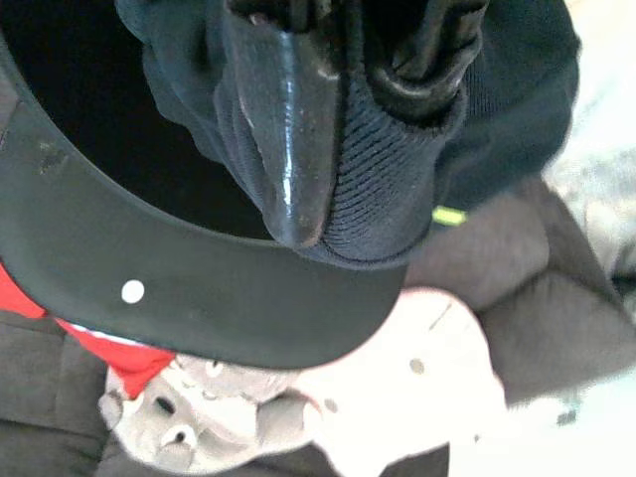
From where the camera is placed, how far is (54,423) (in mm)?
740

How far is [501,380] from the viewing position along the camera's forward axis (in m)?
0.75

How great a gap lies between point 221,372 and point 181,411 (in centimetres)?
12.3

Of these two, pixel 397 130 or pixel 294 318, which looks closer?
pixel 397 130

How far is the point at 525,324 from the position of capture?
27.46 inches

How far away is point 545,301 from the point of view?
678 millimetres

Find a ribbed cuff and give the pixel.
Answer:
(388, 188)

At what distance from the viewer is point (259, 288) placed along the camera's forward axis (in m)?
0.36

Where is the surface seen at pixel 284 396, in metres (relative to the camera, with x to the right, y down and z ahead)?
(-0.063, 0.286, 0.724)

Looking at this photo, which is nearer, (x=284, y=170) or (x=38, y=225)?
(x=284, y=170)

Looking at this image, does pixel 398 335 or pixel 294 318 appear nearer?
pixel 294 318

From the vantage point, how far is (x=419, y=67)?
0.202 feet

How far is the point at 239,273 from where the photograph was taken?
0.35 meters

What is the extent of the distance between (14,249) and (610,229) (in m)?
1.35

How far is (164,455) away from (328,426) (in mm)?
295

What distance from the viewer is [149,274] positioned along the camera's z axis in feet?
1.12

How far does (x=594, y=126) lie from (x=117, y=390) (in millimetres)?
1141

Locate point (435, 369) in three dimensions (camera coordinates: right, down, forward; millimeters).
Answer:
(201, 216, 662)
